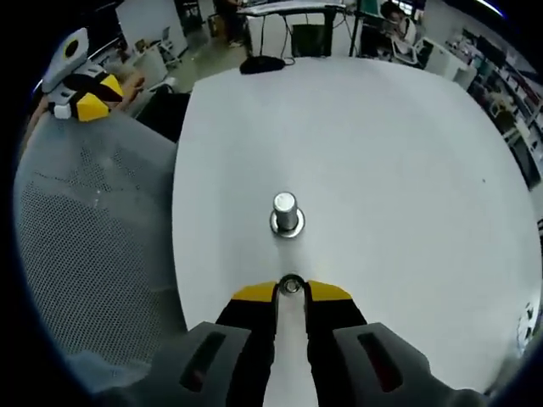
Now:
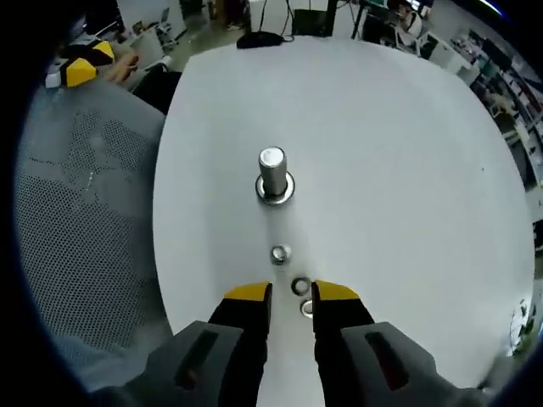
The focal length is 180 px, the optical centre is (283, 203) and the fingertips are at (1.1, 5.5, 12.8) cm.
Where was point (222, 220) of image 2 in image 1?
[239, 249]
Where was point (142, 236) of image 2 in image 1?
[158, 249]
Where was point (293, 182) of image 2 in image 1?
[304, 217]
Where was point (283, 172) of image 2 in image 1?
[295, 211]
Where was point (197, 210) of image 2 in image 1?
[214, 238]
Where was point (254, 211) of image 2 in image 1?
[268, 242]
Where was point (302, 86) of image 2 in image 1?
[306, 115]
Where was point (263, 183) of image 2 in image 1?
[276, 219]
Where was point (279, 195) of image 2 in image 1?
[291, 229]
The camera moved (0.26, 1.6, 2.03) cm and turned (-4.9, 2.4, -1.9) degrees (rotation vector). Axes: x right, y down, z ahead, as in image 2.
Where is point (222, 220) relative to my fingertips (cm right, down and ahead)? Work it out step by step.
Same point in image 1: (239, 249)
Lens distortion: too large to triangulate
Depth ≈ 17.4 cm
Right of the camera ≈ -6.1 cm
Down from the camera ≈ 1.7 cm
From the fingertips = (right, down, depth) - fingertips = (-6.1, 1.7, 17.4) - (1.1, 5.5, 12.8) = (-7.2, -3.8, 4.6) cm
Between the fingers? no
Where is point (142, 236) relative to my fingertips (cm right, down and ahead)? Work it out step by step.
Same point in image 1: (158, 249)
Lens distortion: too large to triangulate
Depth ≈ 18.6 cm
Right of the camera ≈ -19.1 cm
Down from the camera ≈ 4.4 cm
From the fingertips = (right, down, depth) - fingertips = (-19.1, 4.4, 18.6) - (1.1, 5.5, 12.8) = (-20.2, -1.1, 5.8) cm
Between the fingers? no
